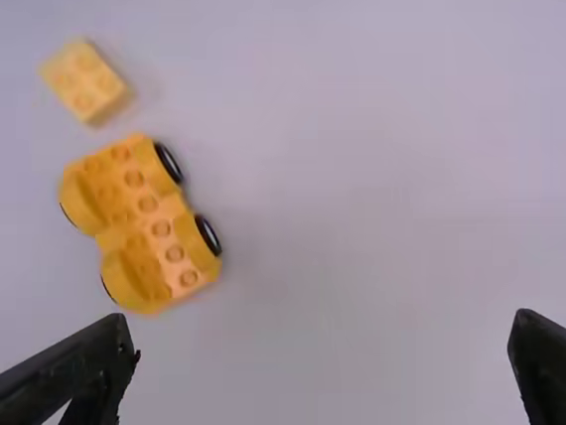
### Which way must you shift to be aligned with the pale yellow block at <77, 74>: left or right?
For the pale yellow block at <77, 74>, it's left.

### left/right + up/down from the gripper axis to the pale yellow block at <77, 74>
Move 0.136 metres left and 0.037 metres up.

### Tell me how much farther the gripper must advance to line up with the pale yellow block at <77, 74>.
Approx. 0.151 metres.

